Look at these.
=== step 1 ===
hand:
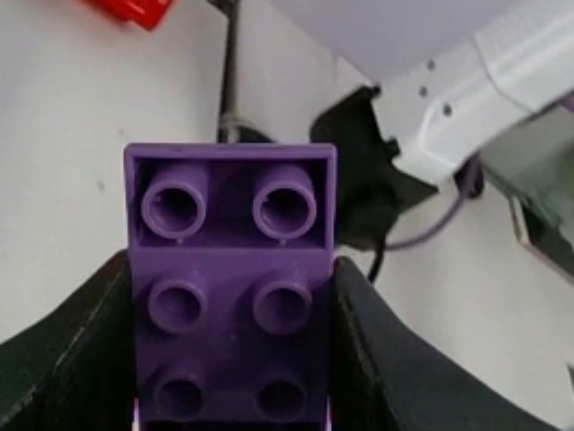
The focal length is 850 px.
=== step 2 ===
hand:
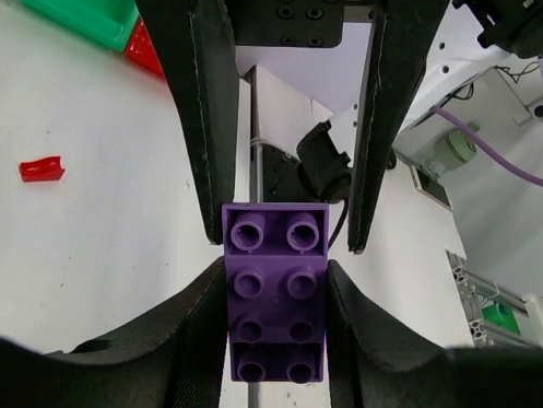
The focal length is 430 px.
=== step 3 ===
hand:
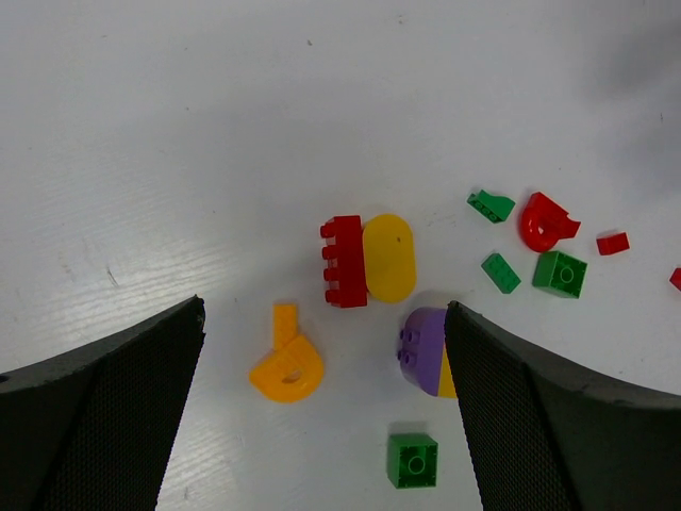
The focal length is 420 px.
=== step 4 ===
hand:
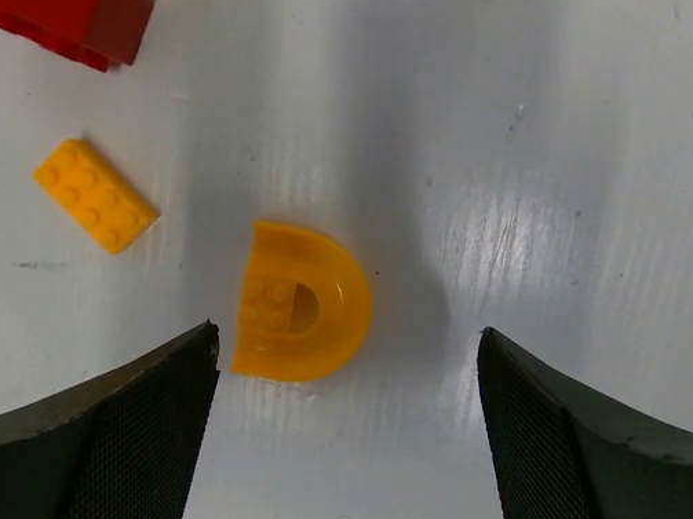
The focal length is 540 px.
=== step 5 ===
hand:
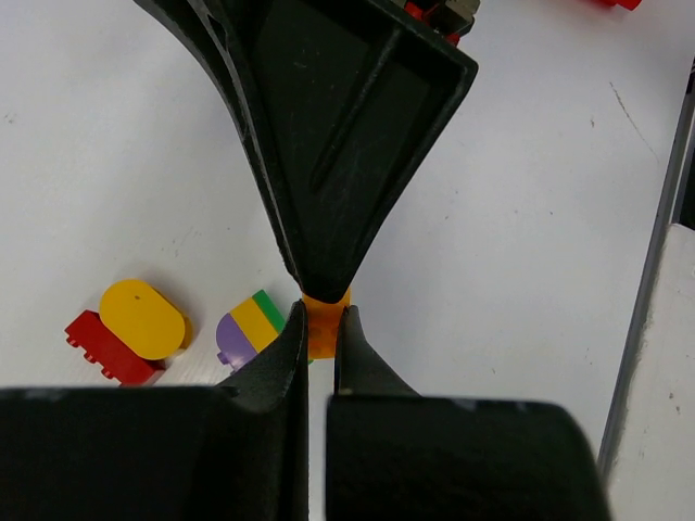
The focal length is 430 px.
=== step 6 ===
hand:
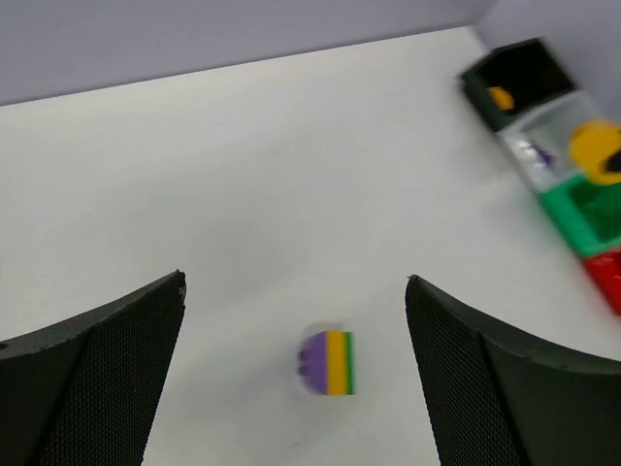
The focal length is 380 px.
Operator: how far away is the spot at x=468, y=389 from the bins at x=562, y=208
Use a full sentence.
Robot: The distance from the bins at x=562, y=208 to the spot at x=468, y=389 is 24.5 in.
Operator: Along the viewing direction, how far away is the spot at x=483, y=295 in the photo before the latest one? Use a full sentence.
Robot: The distance from the camera to the spot at x=483, y=295 in the photo before the latest one is 14.5 in.
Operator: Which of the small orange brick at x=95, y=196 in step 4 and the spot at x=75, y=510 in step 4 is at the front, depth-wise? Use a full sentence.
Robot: Depth-wise, of the small orange brick at x=95, y=196 in step 4 and the spot at x=75, y=510 in step 4, the nearer is the spot at x=75, y=510 in step 4.
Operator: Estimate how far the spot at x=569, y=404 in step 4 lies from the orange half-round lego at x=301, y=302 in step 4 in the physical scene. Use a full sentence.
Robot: Between the orange half-round lego at x=301, y=302 in step 4 and the spot at x=569, y=404 in step 4, the distance is 3.8 in.
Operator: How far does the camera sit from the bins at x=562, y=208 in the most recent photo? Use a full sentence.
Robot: The image puts the bins at x=562, y=208 in the most recent photo at a depth of 23.3 in.
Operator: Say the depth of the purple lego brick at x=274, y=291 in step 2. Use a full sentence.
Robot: The camera sees the purple lego brick at x=274, y=291 in step 2 at a depth of 5.1 in.
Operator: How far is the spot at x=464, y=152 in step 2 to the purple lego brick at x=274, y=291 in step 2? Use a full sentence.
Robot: The vector from the spot at x=464, y=152 in step 2 to the purple lego brick at x=274, y=291 in step 2 has a length of 41.4 in.
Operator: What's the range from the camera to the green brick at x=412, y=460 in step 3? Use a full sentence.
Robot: Along the camera's viewing axis, the green brick at x=412, y=460 in step 3 is 11.9 in out.
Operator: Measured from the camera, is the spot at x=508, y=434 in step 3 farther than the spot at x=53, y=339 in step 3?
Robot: No.
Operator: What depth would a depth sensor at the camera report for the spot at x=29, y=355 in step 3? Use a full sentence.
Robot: From the lens, the spot at x=29, y=355 in step 3 is about 10.5 in away.
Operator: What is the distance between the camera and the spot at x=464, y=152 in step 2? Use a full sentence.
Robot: Along the camera's viewing axis, the spot at x=464, y=152 in step 2 is 41.4 in out.
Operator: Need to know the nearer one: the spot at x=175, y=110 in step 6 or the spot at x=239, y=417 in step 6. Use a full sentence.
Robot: Comparing the spot at x=175, y=110 in step 6 and the spot at x=239, y=417 in step 6, the smaller distance from the camera belongs to the spot at x=239, y=417 in step 6.
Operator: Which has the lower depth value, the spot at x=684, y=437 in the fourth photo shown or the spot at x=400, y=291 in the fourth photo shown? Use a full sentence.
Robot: Out of the spot at x=684, y=437 in the fourth photo shown and the spot at x=400, y=291 in the fourth photo shown, closest to the camera is the spot at x=684, y=437 in the fourth photo shown.
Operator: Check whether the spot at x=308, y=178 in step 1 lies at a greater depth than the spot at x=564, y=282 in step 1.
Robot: No.
